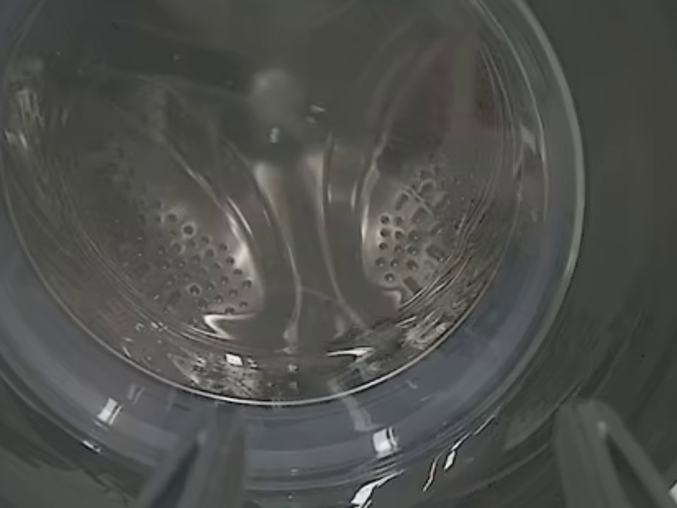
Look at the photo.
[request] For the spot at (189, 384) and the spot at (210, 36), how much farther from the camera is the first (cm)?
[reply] 7.2 centimetres
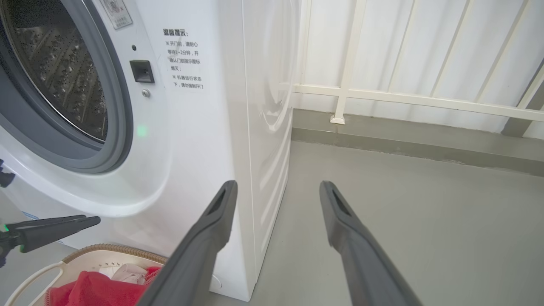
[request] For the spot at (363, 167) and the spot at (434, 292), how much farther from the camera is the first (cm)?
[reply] 39.1 centimetres
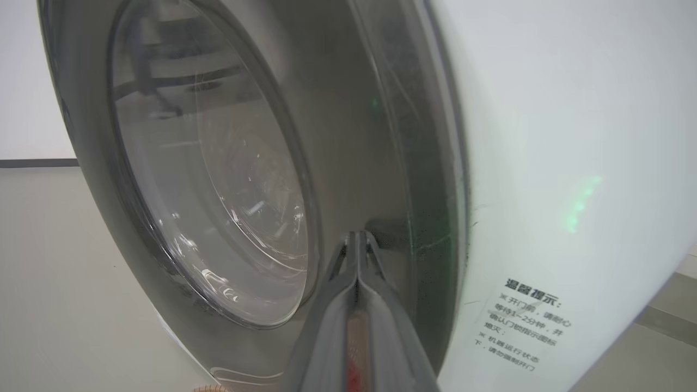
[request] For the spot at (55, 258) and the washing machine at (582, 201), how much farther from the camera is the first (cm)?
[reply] 68.3 centimetres
